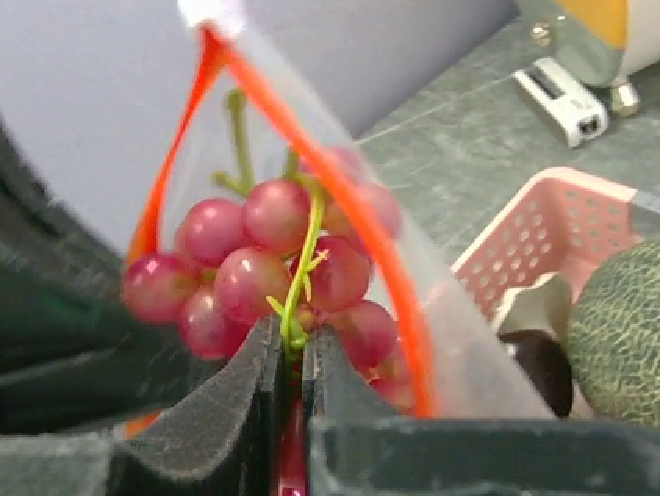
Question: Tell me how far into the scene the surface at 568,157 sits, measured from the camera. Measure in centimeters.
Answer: 52.5 cm

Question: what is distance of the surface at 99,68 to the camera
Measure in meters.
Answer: 0.531 m

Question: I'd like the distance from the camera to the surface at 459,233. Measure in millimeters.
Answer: 524 mm

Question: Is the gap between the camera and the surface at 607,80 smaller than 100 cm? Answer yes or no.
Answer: yes

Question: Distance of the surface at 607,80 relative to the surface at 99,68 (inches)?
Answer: 16.6 in

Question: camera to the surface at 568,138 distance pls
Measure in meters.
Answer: 0.516 m

